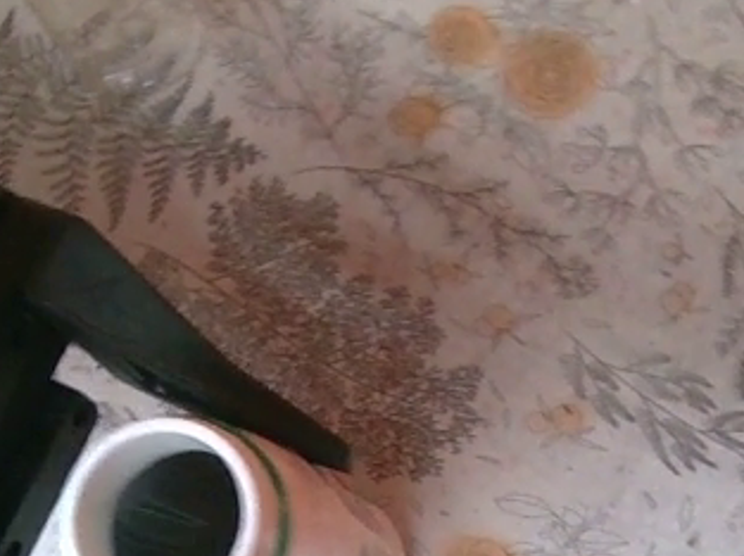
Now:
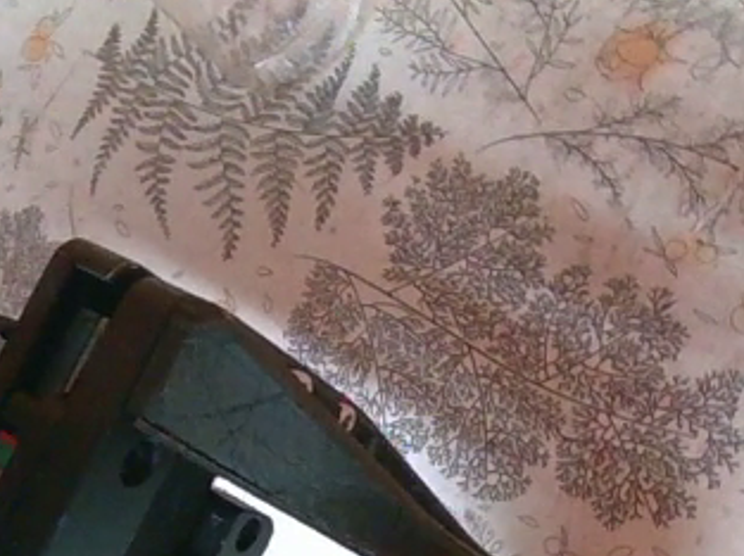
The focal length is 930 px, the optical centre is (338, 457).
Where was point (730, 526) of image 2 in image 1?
[466, 483]
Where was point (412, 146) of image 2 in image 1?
[237, 163]
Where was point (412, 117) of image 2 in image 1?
[239, 139]
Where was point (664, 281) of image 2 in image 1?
[428, 293]
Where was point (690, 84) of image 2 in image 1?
[457, 146]
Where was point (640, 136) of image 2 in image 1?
[418, 180]
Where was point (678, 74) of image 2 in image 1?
[449, 137]
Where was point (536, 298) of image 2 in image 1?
[330, 296]
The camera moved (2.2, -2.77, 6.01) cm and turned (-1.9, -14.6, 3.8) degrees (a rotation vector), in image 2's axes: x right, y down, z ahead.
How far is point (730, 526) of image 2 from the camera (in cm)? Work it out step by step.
Same point in image 1: (466, 483)
Lens distortion: small
Corrected for the turn = (466, 483) rotated by (1.9, 14.6, -3.8) degrees = (722, 435)
Disparity in y = 435 - 526 = -91 px
Pixels from centre = 435 - 457 = -22 px
Depth = (focal length · move down - pixels from centre · move ahead) / disparity = (930 · (-2.77) - (-22) · 6.01) / (-91) = (-2576.1 - (-132.22)) / (-91) = -2443.88 / (-91) = 26.9 cm
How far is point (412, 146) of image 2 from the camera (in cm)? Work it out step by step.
Same point in image 1: (237, 163)
Lens distortion: small
Corrected for the turn = (237, 163) rotated by (1.9, 14.6, -3.8) degrees = (455, 127)
Disparity in x = 455 - 412 = 43 px
Pixels from centre = 455 - 338 = 117 px
Depth = (focal length · move right - pixels from centre · move ahead) / disparity = (930 · 2.2 - 117 · 6.01) / 43 = (2046 - 703.17) / 43 = 1342.83 / 43 = 31.2 cm
